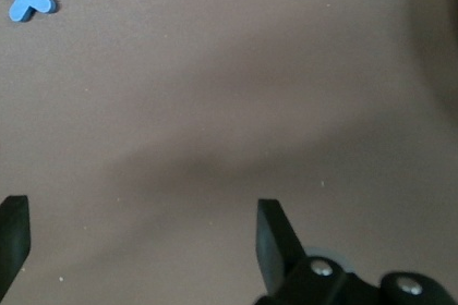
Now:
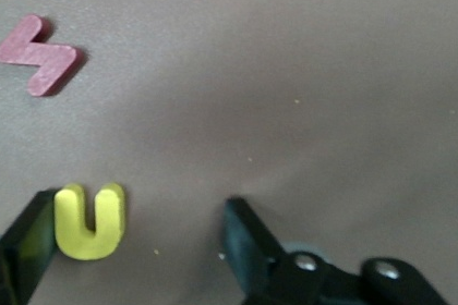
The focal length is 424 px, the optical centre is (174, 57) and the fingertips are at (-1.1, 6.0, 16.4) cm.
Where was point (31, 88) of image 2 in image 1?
out of view
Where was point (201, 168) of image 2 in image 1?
[65, 215]
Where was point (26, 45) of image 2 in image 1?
out of view
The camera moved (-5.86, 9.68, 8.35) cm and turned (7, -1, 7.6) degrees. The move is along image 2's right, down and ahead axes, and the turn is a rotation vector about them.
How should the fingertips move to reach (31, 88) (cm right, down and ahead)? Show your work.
Same point in image 1: out of view, so can't triangulate
Depth by eye ≈ 14.9 cm
Right of the camera = (x - centre x) * depth / focal length = (31 - 174) * 14.9 / 424 = -5.0 cm
Down from the camera = (y - centre y) * depth / focal length = (88 - 57) * 14.9 / 424 = 1.1 cm
From the fingertips = (right, down, depth) - fingertips = (-5.0, 1.1, 14.9) - (-1.1, 6.0, 16.4) = (-3.9, -4.9, -1.5) cm
Between the fingers? no
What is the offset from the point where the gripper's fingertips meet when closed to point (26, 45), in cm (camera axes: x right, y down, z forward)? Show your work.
Same point in image 1: out of view, so can't triangulate
Depth by eye ≈ 14.9 cm
Right of the camera = (x - centre x) * depth / focal length = (26 - 174) * 14.9 / 424 = -5.2 cm
Down from the camera = (y - centre y) * depth / focal length = (45 - 57) * 14.9 / 424 = -0.4 cm
From the fingertips = (right, down, depth) - fingertips = (-5.2, -0.4, 14.9) - (-1.1, 6.0, 16.4) = (-4.1, -6.4, -1.5) cm
Between the fingers? no
